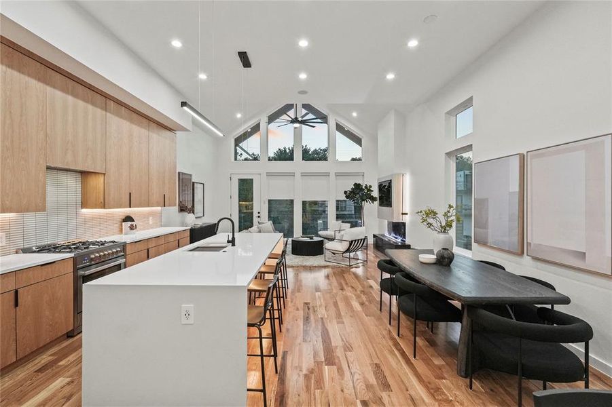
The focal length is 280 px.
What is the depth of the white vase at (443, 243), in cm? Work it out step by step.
Edge pixels: (436, 233), (436, 253)
Real span ≈ 22.8 cm
Apparent span = 253 − 233 = 20 px
Depth = focal length × real span / apparent span = 280 × 22.8 / 20 = 319.2 cm
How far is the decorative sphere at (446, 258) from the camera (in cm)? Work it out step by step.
Edge pixels: (436, 257), (454, 257)
Real span ≈ 19.2 cm
Apparent span = 454 − 436 = 18 px
Depth = focal length × real span / apparent span = 280 × 19.2 / 18 = 298.7 cm
